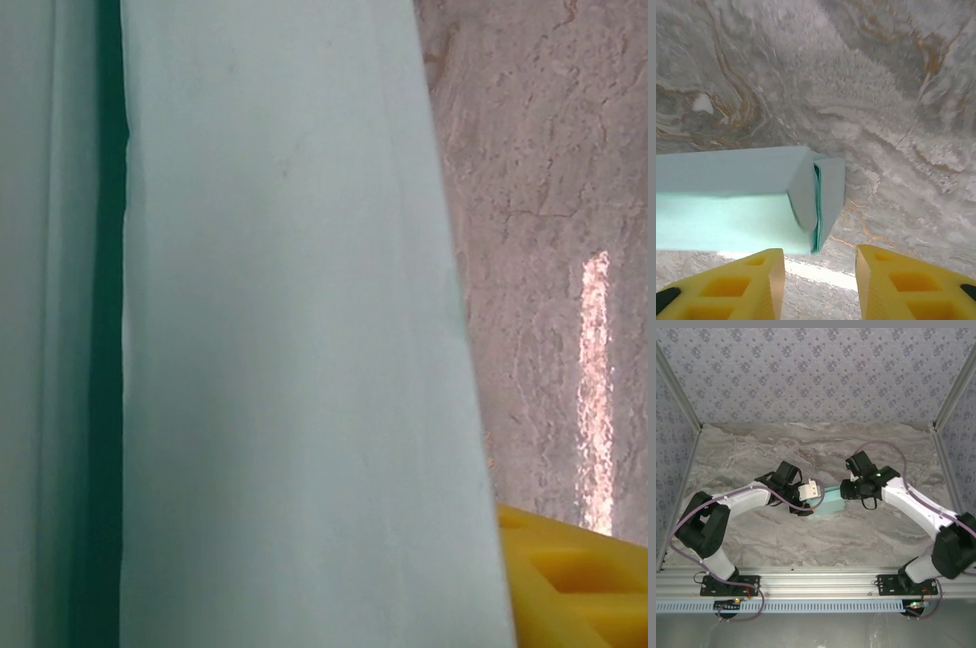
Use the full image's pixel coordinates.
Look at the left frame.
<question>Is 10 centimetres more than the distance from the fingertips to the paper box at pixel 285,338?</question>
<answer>Yes.</answer>
